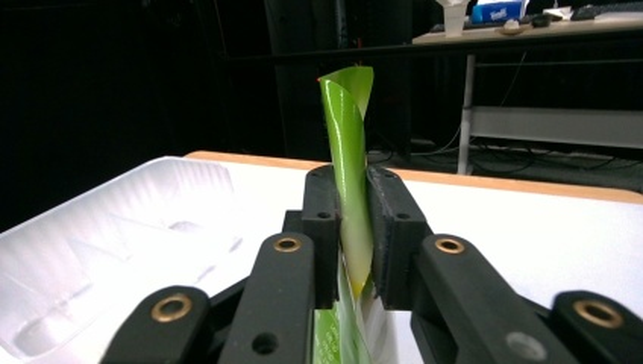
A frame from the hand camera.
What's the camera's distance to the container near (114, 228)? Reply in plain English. The depth is 0.38 meters.
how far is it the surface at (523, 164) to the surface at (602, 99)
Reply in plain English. Roughly 0.45 meters in a straight line.
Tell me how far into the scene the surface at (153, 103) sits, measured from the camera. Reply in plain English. About 1.33 meters.
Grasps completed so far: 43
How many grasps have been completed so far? 43 grasps.
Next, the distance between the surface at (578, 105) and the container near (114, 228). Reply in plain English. ~1.76 meters
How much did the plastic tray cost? I can't tell from the photo.
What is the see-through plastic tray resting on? It is resting on the white table.
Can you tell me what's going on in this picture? A black robotic gripper is holding a shiny green and yellow wrapper upright over a white table, with a clear plastic tray on the left.
